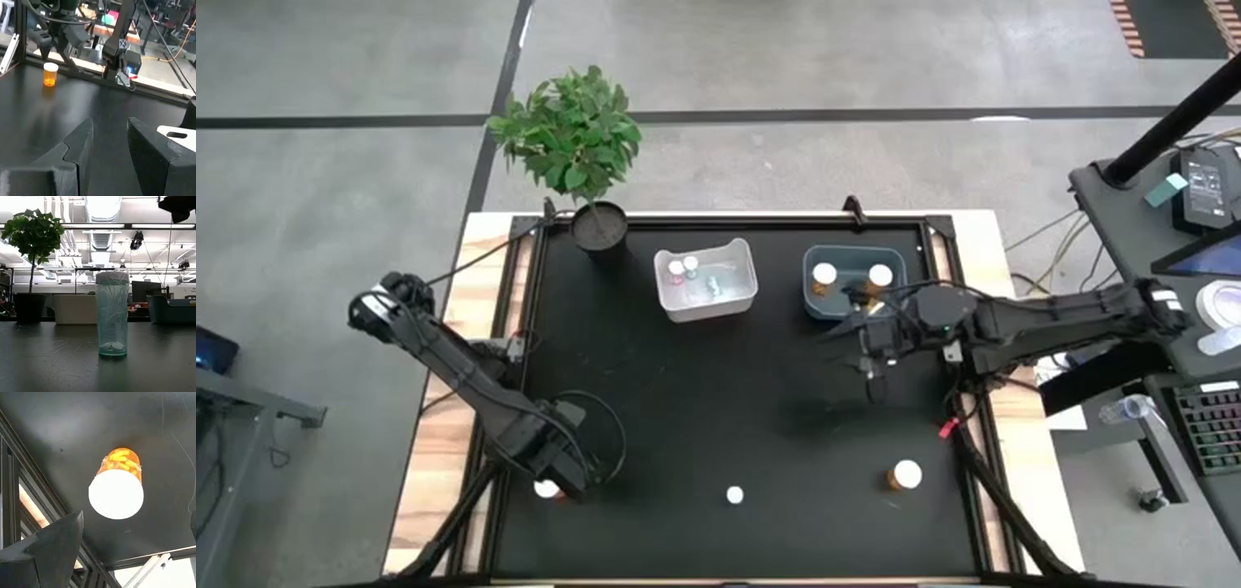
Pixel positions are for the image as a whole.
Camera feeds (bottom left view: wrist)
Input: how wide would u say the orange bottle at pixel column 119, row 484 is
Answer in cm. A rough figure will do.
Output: 4 centimeters
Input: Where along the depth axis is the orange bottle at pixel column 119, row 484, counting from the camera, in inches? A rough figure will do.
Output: 6 inches
